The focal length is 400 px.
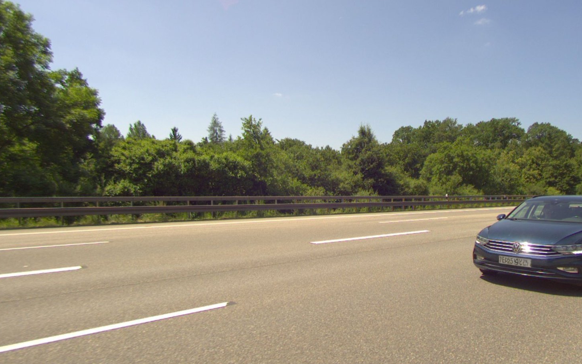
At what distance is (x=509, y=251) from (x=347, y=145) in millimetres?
32522

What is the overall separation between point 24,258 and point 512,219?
984cm

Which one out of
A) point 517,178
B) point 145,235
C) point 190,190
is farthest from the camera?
point 517,178

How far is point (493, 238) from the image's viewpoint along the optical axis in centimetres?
685

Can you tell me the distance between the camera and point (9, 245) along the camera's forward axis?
10589mm

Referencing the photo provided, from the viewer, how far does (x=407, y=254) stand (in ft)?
30.2

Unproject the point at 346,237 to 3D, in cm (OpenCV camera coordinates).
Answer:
(175, 168, 1236)

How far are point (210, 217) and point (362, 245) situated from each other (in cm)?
1132

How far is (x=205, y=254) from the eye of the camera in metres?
9.14

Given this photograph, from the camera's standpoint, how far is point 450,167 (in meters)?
50.0

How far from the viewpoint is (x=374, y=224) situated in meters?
16.9

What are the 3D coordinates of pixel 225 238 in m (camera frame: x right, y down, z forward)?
(-1.98, 1.66, 12.25)

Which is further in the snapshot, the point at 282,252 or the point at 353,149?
the point at 353,149

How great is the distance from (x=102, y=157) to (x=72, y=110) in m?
3.02

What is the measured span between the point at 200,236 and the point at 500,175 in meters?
47.7

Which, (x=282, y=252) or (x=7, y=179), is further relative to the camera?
(x=7, y=179)

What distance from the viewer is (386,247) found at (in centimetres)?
1013

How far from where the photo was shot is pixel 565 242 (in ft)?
18.9

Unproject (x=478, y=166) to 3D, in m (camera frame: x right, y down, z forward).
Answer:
(23.22, -1.85, 47.98)

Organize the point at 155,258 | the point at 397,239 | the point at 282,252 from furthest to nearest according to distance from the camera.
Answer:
the point at 397,239 → the point at 282,252 → the point at 155,258

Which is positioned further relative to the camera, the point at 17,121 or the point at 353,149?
the point at 353,149

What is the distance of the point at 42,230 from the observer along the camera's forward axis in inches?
570

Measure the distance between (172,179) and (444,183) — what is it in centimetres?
3896
